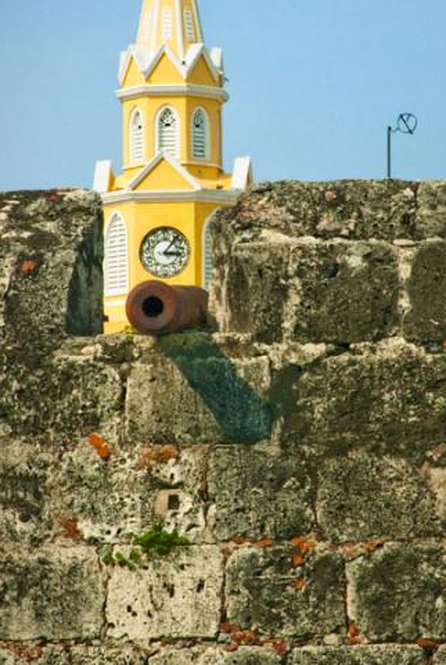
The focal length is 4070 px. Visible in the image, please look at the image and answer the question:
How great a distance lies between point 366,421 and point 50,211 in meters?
1.68

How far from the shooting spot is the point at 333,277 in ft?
47.2

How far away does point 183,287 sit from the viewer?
14.6 meters

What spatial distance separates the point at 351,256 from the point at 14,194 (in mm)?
1529

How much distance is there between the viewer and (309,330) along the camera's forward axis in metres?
14.3

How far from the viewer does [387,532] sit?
45.9 feet

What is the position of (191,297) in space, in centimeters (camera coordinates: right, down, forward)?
(-11, -13, 1447)

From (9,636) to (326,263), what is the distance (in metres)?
1.73

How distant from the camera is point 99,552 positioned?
46.3 feet

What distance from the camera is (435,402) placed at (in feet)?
46.3

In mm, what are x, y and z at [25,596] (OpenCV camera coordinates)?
(-685, 915, 14127)

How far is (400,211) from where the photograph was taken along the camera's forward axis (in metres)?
14.6

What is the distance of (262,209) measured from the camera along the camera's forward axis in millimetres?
14764

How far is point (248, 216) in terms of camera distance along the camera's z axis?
14.8 meters

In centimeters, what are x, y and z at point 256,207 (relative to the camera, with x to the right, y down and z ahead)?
(12, -46, 1478)

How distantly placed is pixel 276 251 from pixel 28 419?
106 cm

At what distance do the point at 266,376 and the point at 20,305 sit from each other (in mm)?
997

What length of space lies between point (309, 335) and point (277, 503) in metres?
0.65
